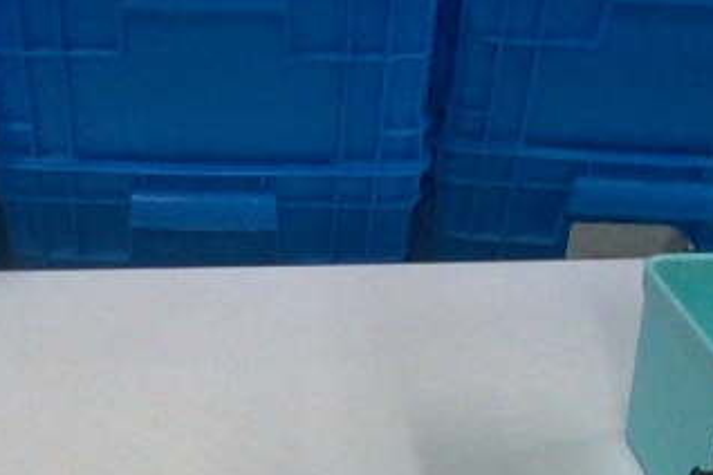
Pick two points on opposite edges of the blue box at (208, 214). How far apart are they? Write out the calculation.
True span ≈ 29.0 cm
Opposite edges: (4, 211), (408, 218)
Span in pixels = √((408 - 4)² + (218 - 211)²) = 404 px
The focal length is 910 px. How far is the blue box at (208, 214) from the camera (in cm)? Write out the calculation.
Distance = focal length · true span / span in pixels = 910 · 29.0 / 404 = 65.3 cm
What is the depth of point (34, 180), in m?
0.634
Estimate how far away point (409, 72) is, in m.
0.602
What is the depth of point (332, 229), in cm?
65.4
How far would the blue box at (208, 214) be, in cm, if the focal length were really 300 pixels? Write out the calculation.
Distance = focal length · true span / span in pixels = 300 · 29.0 / 404 = 21.5 cm
